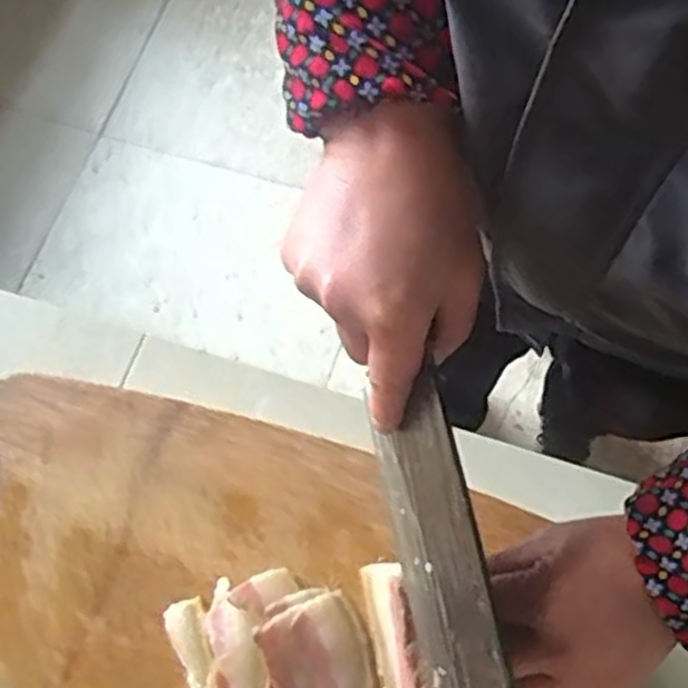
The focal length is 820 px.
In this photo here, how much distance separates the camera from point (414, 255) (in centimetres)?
34.2

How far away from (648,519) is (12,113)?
153.9cm

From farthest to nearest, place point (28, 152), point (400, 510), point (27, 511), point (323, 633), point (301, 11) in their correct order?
point (28, 152) → point (27, 511) → point (323, 633) → point (400, 510) → point (301, 11)

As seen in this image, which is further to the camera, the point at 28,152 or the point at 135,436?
the point at 28,152

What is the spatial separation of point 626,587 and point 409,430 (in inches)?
4.89

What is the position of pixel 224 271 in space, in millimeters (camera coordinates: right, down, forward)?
(-197, -124, 1429)

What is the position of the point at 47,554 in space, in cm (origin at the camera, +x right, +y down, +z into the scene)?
(-17.8, 12.8, 52.3)

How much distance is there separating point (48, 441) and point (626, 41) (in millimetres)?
439

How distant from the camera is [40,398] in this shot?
21.98 inches

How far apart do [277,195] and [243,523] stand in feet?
3.31

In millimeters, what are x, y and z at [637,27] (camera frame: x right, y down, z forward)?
(85, -91, 228)

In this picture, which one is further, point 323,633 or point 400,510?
point 323,633

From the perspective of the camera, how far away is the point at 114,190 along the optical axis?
60.67 inches

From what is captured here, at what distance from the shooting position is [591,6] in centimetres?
23.2

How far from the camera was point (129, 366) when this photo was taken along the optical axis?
0.60 m

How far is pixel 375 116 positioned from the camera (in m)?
0.34

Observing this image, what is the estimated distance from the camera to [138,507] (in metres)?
0.53

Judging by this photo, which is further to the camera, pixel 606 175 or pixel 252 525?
pixel 252 525

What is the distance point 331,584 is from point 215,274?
0.99 meters

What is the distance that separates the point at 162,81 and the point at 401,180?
1.38m

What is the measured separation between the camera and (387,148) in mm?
345

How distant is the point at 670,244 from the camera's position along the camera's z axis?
1.023 ft

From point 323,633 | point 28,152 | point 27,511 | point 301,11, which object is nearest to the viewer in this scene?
point 301,11
